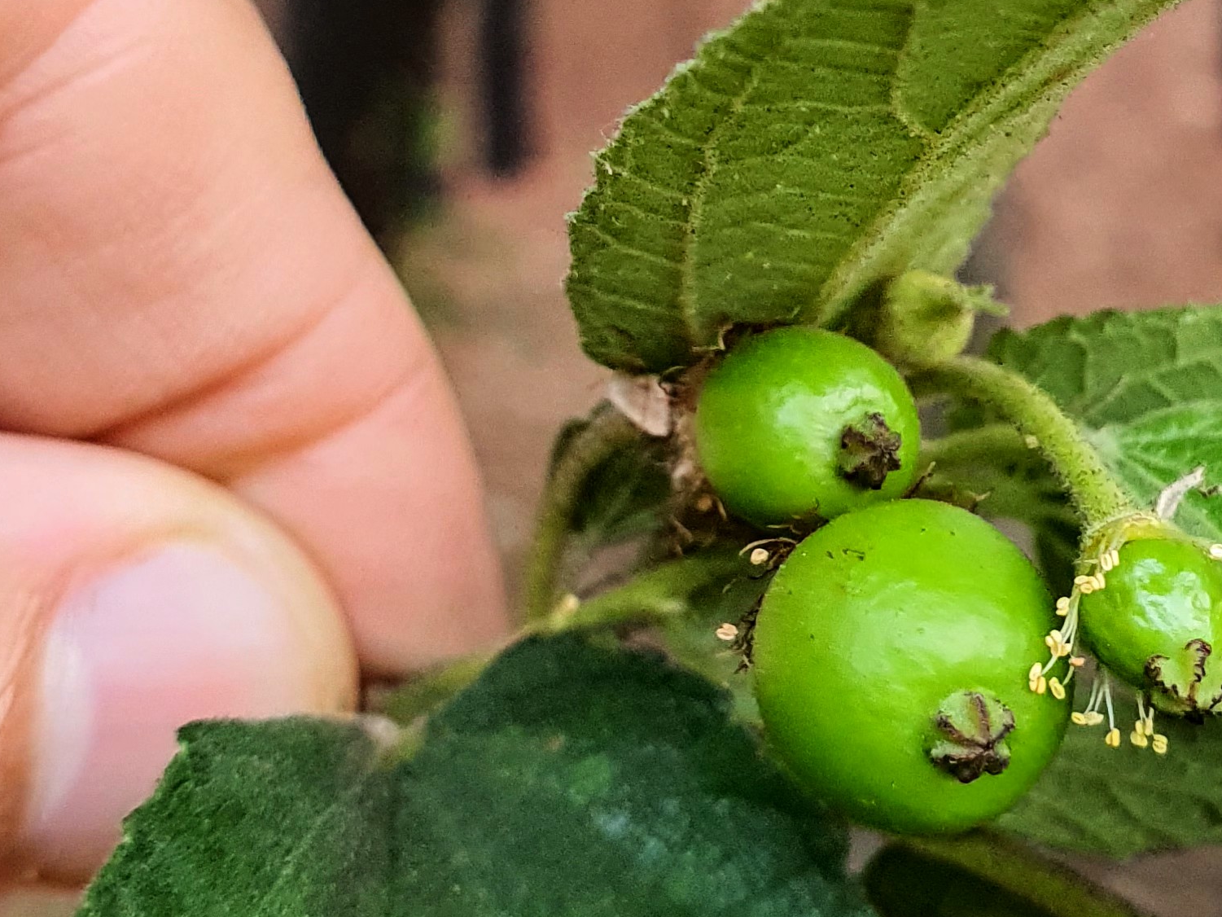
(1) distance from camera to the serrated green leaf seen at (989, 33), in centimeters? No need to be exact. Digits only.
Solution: 13
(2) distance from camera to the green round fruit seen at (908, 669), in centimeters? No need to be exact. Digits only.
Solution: 14
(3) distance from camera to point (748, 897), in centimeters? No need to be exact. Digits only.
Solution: 15
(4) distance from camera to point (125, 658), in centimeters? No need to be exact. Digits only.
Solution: 18
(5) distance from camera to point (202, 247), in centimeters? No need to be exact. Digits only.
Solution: 19
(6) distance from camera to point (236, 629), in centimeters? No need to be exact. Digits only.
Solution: 19
